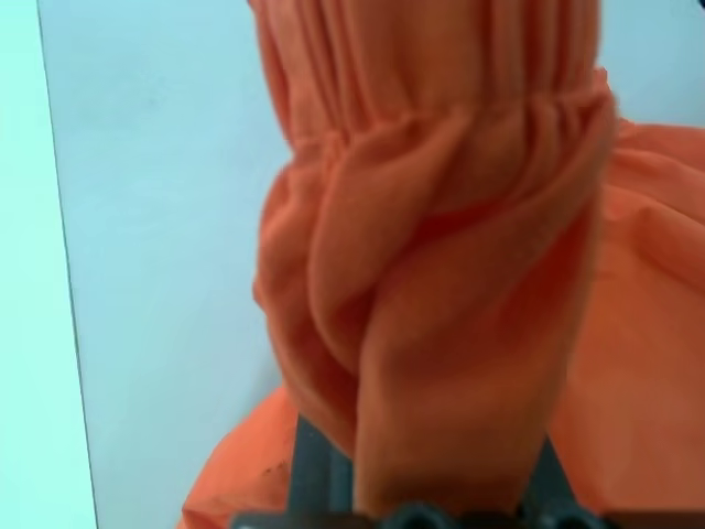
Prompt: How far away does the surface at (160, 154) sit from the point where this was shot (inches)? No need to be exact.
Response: 10 inches.

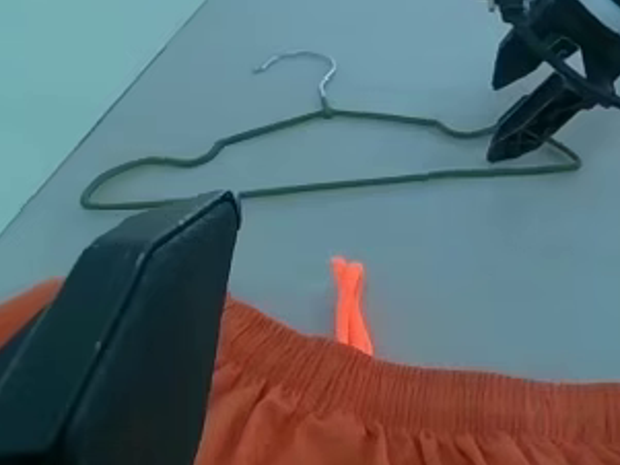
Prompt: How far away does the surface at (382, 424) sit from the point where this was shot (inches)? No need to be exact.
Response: 12 inches.

